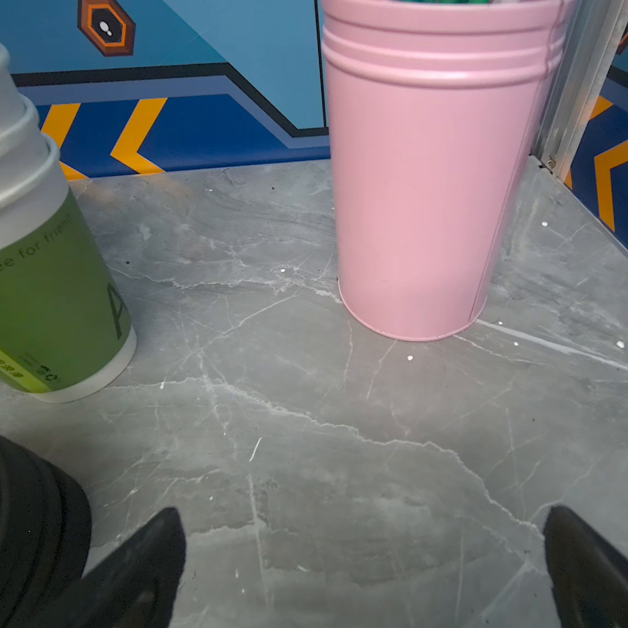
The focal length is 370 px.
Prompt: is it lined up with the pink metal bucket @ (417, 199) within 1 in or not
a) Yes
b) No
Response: b)

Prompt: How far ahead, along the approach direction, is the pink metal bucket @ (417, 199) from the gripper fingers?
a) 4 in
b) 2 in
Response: a)

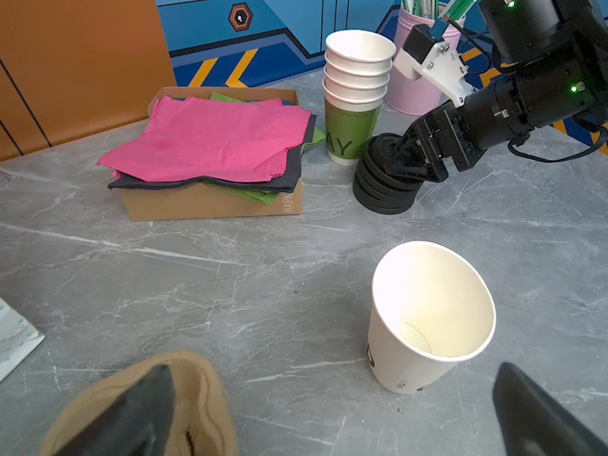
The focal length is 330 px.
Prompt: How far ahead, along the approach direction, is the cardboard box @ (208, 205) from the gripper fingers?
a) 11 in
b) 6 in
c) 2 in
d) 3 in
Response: a)

